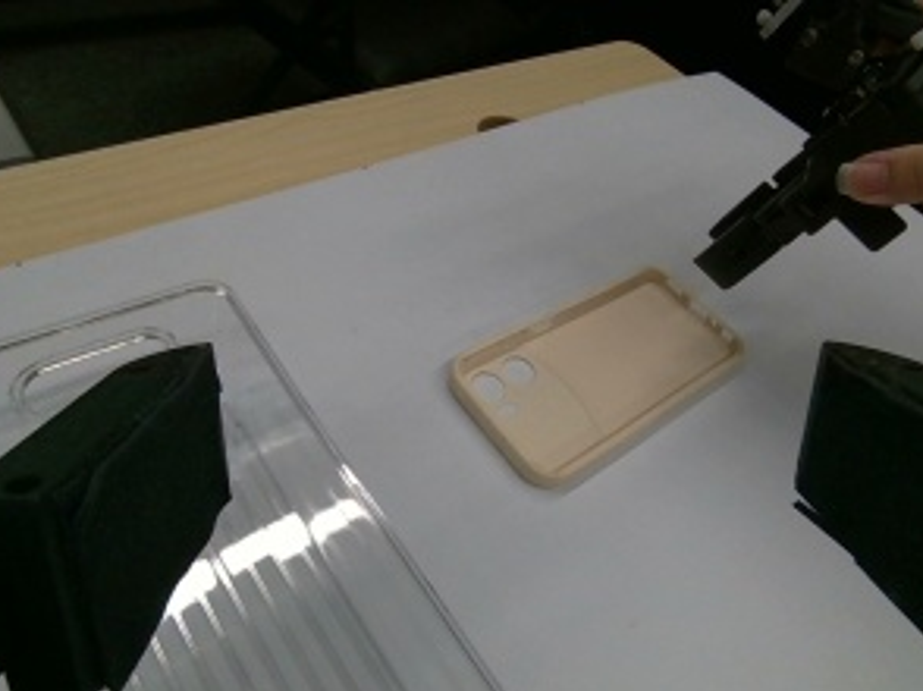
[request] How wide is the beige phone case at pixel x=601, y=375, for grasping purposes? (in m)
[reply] 0.082 m
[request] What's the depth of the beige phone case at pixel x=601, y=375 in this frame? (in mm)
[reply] 364 mm
